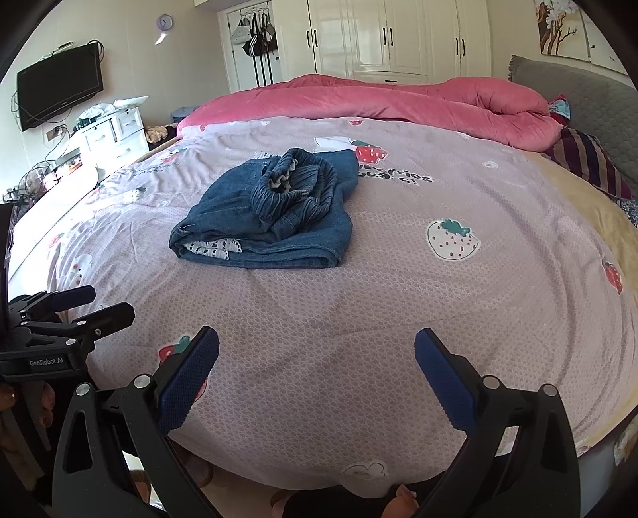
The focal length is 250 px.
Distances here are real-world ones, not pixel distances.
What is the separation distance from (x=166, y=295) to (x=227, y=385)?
0.378 ft

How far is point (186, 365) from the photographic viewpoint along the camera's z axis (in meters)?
0.08

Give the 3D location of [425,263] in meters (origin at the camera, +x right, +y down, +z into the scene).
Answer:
(0.094, 0.001, 0.196)

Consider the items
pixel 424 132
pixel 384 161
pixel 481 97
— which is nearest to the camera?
pixel 384 161

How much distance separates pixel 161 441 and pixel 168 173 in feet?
2.02

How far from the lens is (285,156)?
0.24m

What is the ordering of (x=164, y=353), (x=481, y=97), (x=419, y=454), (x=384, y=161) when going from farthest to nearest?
(x=481, y=97) → (x=384, y=161) → (x=164, y=353) → (x=419, y=454)

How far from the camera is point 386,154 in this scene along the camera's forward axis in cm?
40.7

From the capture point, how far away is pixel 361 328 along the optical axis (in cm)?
16.1

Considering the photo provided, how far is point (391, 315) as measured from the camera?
0.542 ft

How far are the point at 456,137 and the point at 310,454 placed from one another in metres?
0.67

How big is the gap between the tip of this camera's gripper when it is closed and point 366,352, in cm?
4.3

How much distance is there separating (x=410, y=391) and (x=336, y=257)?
11.7 cm

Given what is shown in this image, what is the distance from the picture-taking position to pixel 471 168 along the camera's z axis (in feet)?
1.14

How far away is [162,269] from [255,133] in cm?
52.8

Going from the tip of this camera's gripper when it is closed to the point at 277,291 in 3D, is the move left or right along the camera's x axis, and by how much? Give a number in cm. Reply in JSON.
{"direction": "left", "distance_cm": 3.3}

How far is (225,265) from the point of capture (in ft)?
0.74

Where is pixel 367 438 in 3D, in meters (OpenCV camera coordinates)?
(0.030, 0.105, 0.116)

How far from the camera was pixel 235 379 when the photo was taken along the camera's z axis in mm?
146

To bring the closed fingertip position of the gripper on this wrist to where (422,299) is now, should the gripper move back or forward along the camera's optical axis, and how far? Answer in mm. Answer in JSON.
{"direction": "forward", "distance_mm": 40}

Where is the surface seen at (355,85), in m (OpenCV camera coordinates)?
(0.248, -1.125, 1.247)

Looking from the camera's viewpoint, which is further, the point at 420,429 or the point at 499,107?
the point at 499,107

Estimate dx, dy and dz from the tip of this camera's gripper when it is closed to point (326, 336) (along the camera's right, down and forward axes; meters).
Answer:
(0.005, 0.014, 0.032)

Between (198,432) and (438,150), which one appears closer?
(198,432)

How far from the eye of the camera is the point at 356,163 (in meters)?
0.31

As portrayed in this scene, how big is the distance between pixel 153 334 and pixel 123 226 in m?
0.27
